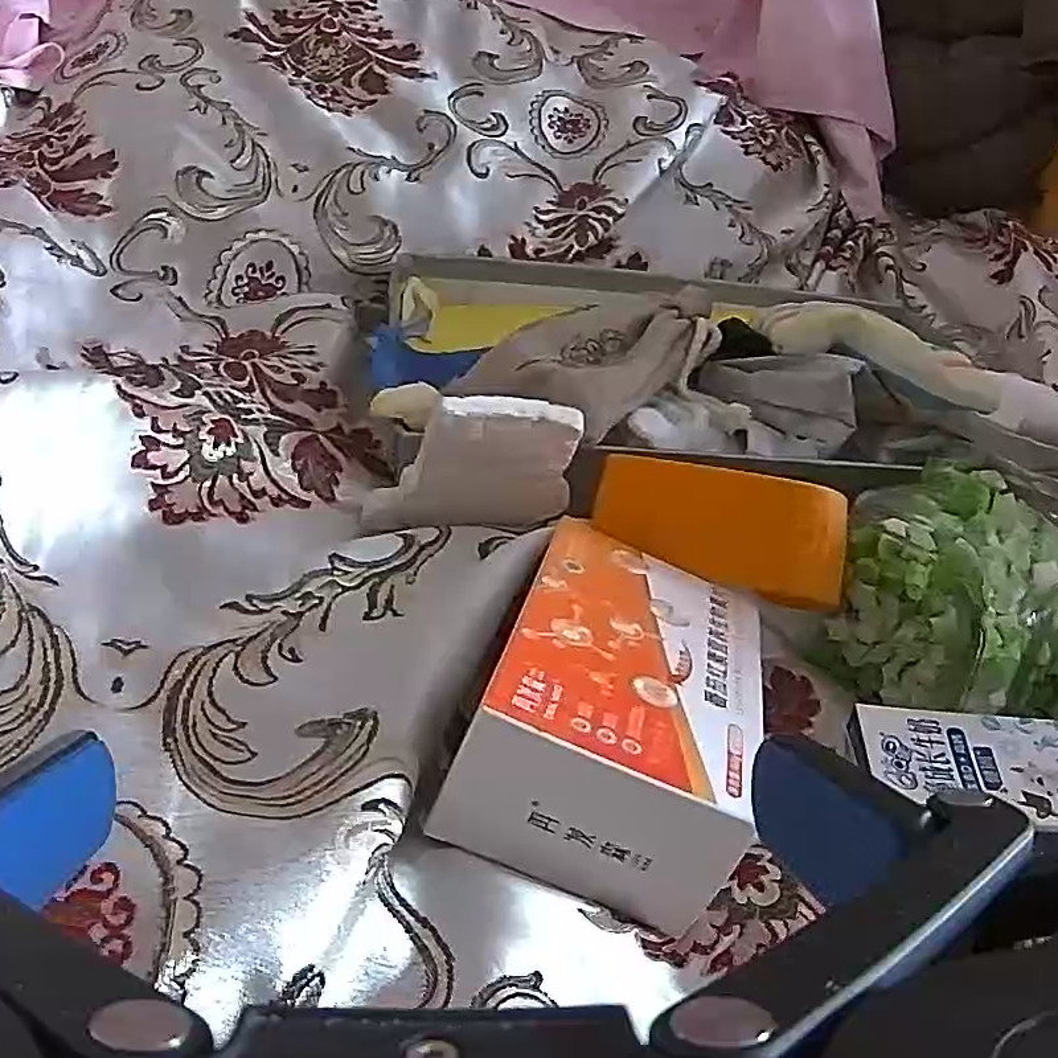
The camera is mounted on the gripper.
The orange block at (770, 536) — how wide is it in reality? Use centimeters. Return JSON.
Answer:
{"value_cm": 4.0}
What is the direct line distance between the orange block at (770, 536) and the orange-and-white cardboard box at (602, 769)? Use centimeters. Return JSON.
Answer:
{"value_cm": 13.7}
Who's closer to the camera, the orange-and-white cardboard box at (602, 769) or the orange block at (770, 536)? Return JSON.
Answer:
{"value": "orange-and-white cardboard box"}
